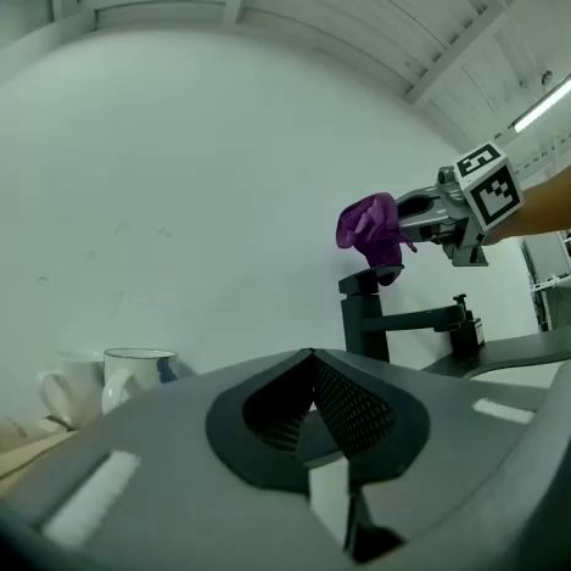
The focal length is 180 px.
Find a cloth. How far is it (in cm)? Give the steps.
Pixel: (368, 225)
Edge pixels: (345, 248), (398, 224)
Size in the image = √((398 - 345)² + (248 - 224)²) = 58 px
True size ≈ 7.8 cm
Distance from the camera = focal length × true size / size in the image = 180 × 7.8 / 58 = 24.2 cm
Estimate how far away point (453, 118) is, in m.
2.12
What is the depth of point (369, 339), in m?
0.21
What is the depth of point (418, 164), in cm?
69.2
